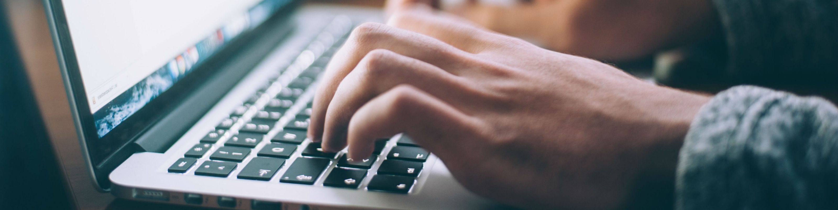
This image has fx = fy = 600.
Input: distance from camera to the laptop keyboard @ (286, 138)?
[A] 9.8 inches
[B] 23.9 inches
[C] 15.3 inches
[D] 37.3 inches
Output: A
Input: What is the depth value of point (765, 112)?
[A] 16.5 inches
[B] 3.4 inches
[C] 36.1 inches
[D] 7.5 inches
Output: D
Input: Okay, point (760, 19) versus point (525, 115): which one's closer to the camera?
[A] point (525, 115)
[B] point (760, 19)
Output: A
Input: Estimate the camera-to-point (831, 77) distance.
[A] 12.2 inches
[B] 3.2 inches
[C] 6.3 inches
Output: A
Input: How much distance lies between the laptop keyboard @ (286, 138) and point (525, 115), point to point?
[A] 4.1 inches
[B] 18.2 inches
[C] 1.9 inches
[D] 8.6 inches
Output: A
